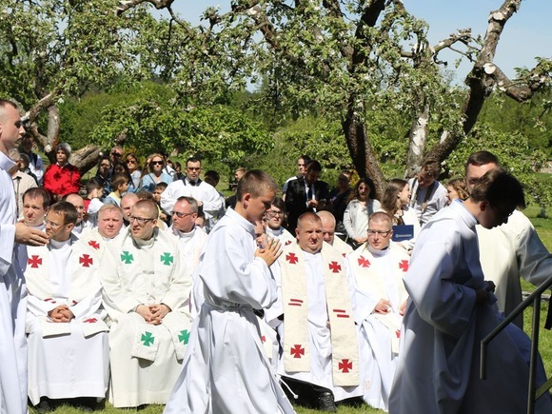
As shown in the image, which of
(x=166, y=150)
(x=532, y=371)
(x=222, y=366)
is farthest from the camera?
(x=166, y=150)

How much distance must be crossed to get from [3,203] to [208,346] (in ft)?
5.24

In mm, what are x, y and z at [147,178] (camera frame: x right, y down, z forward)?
(-1914, -424, 14220)

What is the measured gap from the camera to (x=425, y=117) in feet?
42.8

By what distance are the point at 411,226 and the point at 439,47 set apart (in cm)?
352

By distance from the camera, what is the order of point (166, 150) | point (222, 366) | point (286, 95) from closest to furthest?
point (222, 366)
point (286, 95)
point (166, 150)

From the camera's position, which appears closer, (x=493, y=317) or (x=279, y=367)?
(x=493, y=317)

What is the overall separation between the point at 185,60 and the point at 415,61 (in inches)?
124

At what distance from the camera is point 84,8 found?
537 inches

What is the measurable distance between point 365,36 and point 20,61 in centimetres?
602

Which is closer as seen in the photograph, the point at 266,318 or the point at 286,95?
the point at 266,318

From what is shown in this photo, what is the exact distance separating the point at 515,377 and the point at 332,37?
689 cm

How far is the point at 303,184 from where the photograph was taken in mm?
13360

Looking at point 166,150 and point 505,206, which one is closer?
point 505,206

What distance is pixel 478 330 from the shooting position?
5.64 m

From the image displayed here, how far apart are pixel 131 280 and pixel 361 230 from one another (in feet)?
13.7

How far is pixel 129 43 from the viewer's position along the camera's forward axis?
13569 mm

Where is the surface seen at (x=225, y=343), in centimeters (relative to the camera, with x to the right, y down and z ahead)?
(-32, 87, 612)

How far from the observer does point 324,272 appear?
9.04 metres

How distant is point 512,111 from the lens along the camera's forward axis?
34241 mm

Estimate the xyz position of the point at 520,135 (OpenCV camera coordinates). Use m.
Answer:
(3.84, -1.12, 15.17)

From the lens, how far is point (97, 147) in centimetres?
1840

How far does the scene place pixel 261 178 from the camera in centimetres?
606
